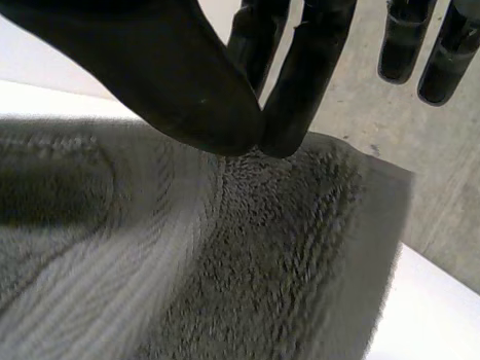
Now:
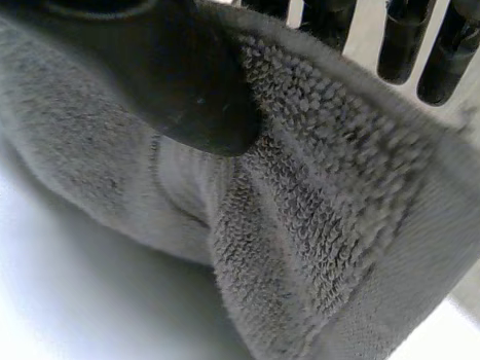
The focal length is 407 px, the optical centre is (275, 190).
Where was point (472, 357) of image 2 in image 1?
out of view
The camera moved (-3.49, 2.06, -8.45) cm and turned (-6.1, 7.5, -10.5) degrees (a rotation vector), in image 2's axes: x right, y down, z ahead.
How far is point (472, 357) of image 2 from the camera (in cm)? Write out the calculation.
Match in image 1: out of view, so can't triangulate
Depth by eye: about 51.0 cm
